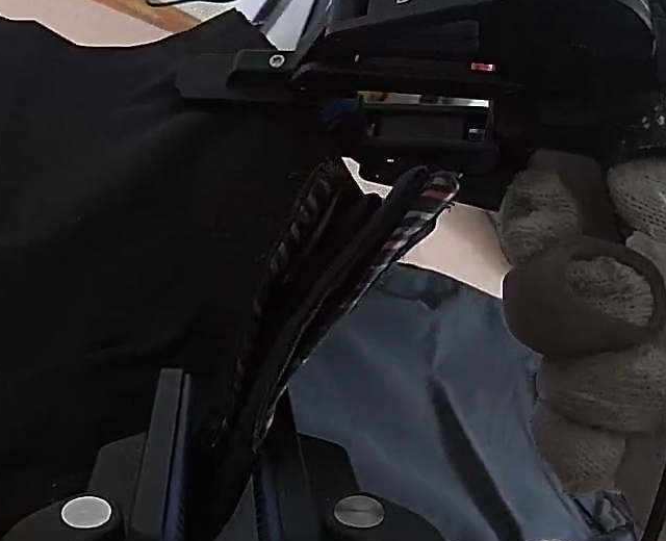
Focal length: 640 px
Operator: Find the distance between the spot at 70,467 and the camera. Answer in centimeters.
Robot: 15.0 cm
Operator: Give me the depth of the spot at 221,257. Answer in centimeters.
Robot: 18.5 cm
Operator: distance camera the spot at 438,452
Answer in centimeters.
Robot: 28.2 cm
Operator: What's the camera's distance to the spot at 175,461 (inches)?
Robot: 3.4 in
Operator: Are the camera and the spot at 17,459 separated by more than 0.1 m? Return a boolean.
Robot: True
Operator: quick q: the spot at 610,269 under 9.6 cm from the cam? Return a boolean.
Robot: False
